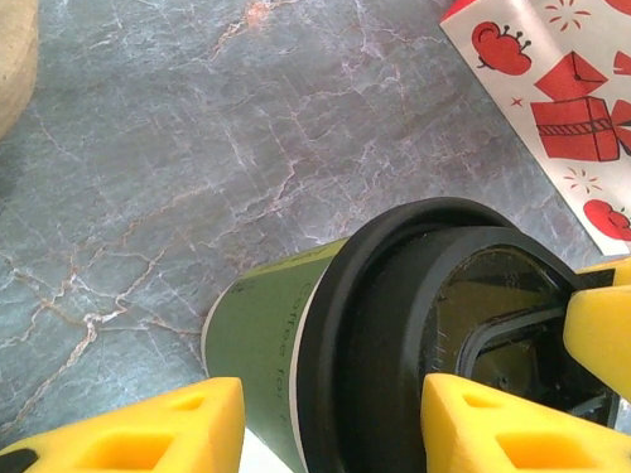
The spot at <182, 257> — depth (inches)?
Answer:
7.8
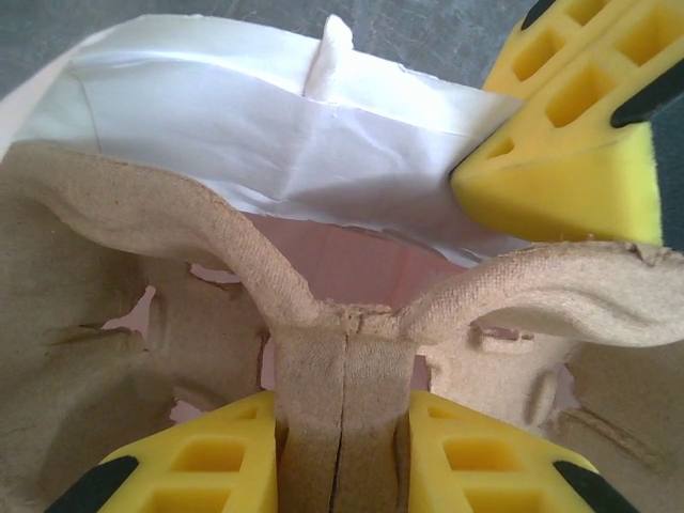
The spot at <242, 340> — depth (inches)?
Answer:
4.3
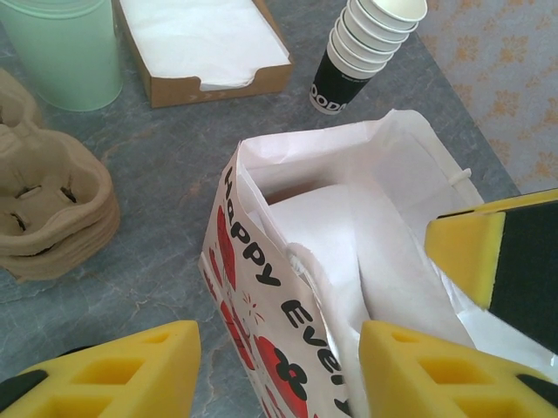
The spot at <519, 370> — depth (inches)?
Answer:
2.5
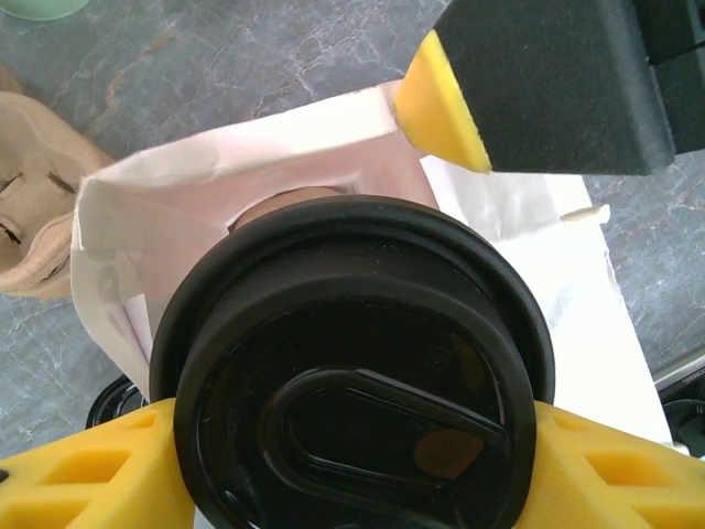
The spot at <126, 40> — depth (inches)?
Answer:
14.0
